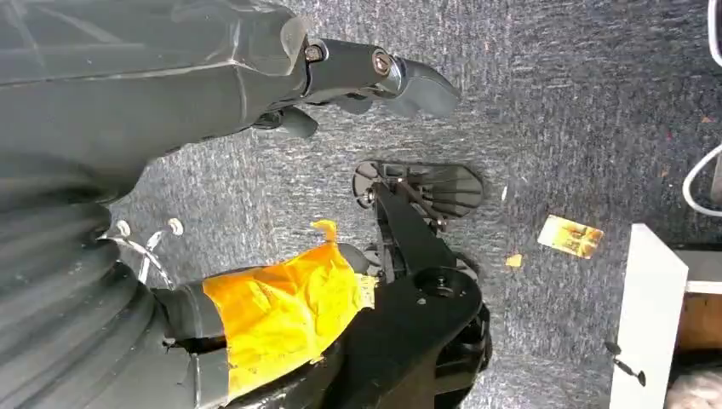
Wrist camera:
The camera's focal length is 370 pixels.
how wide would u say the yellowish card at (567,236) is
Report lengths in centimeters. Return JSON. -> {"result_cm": 5.3}
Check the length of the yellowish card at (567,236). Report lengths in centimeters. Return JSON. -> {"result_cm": 8.7}
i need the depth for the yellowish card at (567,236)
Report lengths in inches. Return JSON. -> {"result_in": 23.9}
